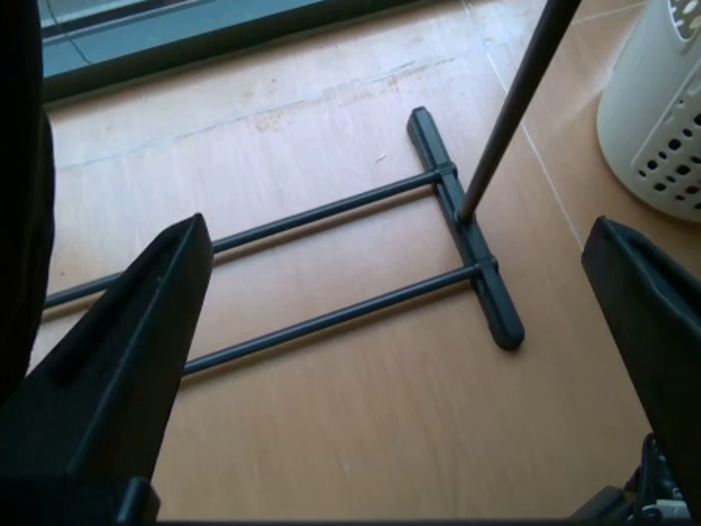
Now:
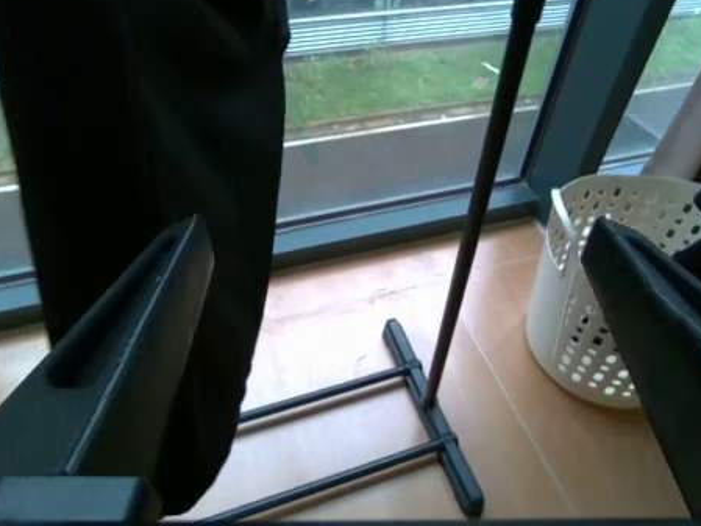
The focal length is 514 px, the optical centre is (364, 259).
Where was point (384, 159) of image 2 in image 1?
out of view
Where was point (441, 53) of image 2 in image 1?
out of view
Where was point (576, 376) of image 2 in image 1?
[662, 188]
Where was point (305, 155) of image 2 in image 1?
out of view
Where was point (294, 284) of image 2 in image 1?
[291, 60]
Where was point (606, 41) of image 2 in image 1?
out of view
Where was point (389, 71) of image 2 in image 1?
out of view
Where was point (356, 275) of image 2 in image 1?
[373, 45]
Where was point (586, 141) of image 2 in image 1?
out of view
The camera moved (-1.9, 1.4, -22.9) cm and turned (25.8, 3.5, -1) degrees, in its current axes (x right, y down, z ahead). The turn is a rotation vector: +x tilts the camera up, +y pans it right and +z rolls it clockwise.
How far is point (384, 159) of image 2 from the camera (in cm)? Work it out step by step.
Match in image 1: out of view, so can't triangulate
Estimated depth ≈ 118.6 cm
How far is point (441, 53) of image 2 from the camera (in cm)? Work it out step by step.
Match in image 1: out of view, so can't triangulate
Estimated depth ≈ 103.6 cm
